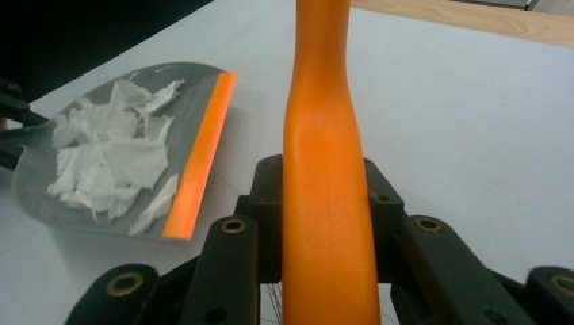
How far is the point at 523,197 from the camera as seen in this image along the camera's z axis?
0.632ft

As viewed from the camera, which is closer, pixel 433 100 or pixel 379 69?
pixel 433 100

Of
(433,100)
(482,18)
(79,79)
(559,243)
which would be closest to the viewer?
(559,243)

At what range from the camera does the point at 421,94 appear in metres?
0.272

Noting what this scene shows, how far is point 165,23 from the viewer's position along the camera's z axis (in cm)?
51.2

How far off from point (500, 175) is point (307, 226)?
196 millimetres

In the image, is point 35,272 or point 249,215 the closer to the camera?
point 249,215

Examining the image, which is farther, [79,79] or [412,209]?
[79,79]

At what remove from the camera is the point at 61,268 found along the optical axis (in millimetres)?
228

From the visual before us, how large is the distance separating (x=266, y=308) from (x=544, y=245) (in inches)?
6.68

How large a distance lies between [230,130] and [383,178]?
221mm

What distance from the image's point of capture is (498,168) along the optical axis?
0.209 metres

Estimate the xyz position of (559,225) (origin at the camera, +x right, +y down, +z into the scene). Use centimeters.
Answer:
(16.6, 3.8, 17.8)

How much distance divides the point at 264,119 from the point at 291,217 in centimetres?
22.4

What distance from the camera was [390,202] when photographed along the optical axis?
0.254ft

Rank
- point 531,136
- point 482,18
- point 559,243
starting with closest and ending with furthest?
point 559,243 < point 531,136 < point 482,18

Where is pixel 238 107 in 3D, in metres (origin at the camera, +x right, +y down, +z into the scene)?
(-0.050, -0.058, 0.311)

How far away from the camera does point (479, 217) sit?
0.624ft

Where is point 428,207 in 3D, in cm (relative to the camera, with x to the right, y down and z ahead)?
(9.7, 3.1, 20.1)

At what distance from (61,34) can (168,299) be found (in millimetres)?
542

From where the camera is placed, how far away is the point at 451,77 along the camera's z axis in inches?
10.94

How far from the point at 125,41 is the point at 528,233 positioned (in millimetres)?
573

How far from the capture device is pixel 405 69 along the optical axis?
299 millimetres
